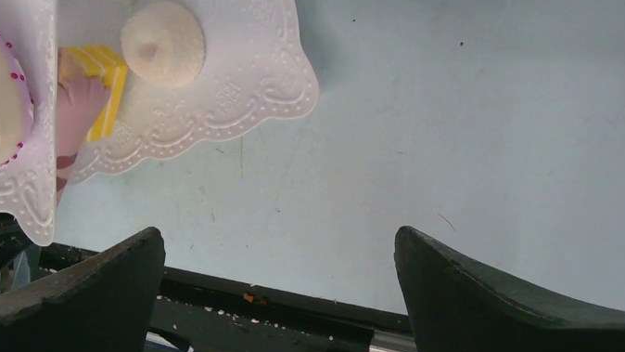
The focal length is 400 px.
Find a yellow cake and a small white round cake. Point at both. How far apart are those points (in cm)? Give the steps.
Yellow cake: pixel (104, 65), depth: about 27.6 cm
Small white round cake: pixel (161, 32), depth: about 26.0 cm
Offset in the image plane: about 4.8 cm
Depth offset = 27.6 - 26.0 = 1.6 cm
Total distance = sqrt(offset in the image plane^2 + depth offset^2) = sqrt(4.8^2 + 1.6^2) = 5.1 cm
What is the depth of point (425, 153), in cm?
25.4
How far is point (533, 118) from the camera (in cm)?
22.6
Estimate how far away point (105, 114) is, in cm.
29.3
